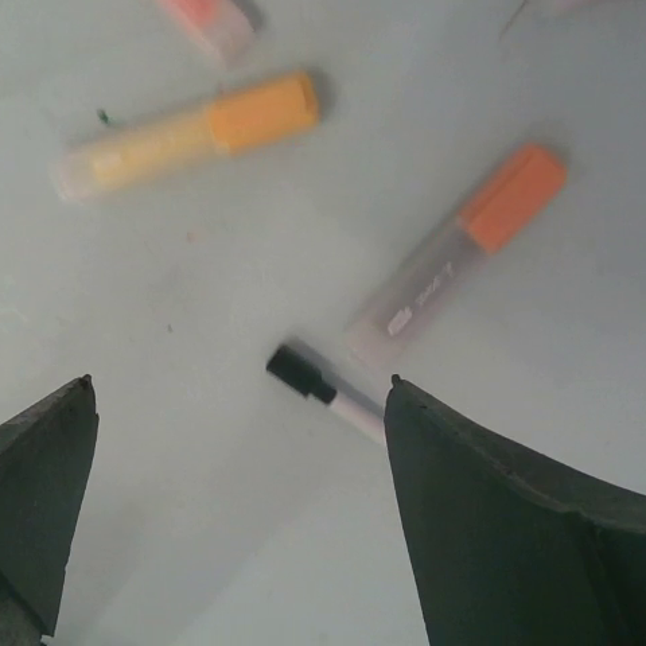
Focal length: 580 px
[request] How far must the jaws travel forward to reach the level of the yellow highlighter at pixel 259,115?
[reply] approximately 13.4 cm
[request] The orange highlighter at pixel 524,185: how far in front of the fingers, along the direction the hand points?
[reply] approximately 11.0 cm
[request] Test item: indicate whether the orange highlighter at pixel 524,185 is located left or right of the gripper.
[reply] right
